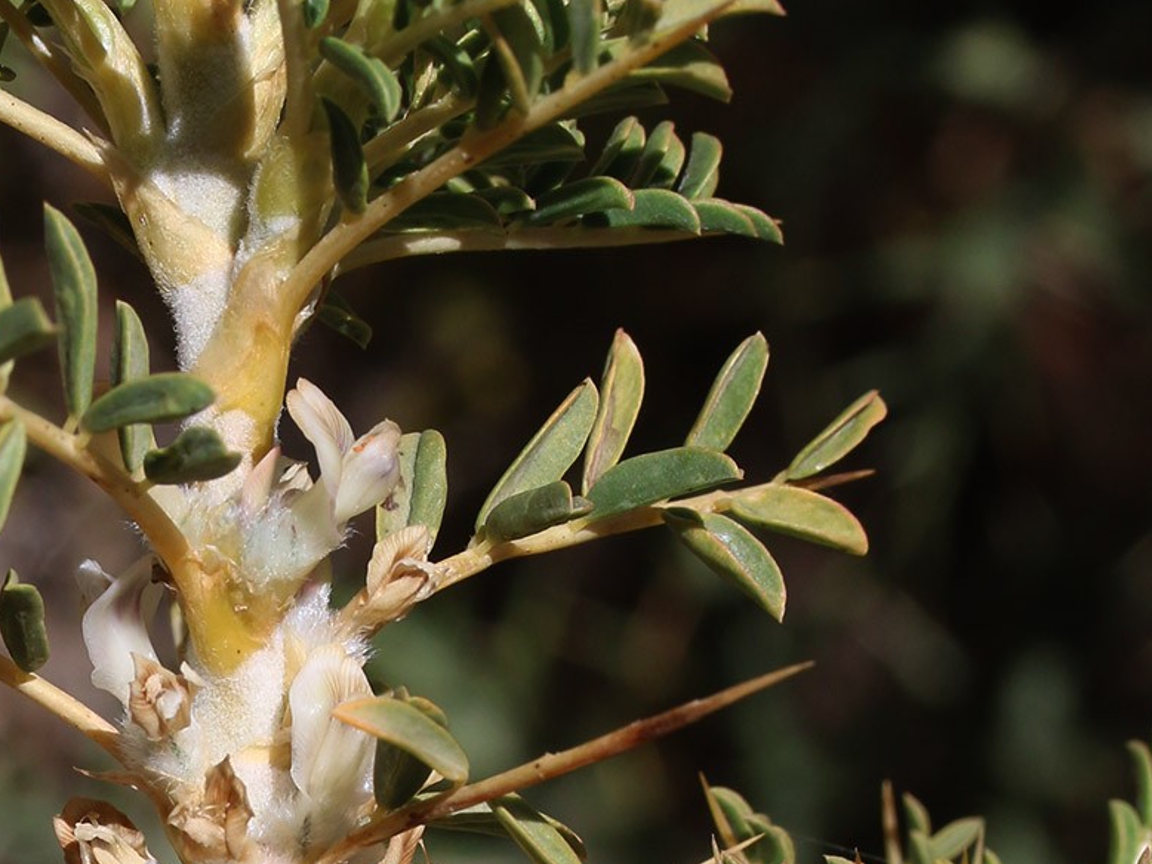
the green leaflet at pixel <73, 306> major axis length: 10 millimetres
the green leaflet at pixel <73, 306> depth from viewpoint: 123 millimetres
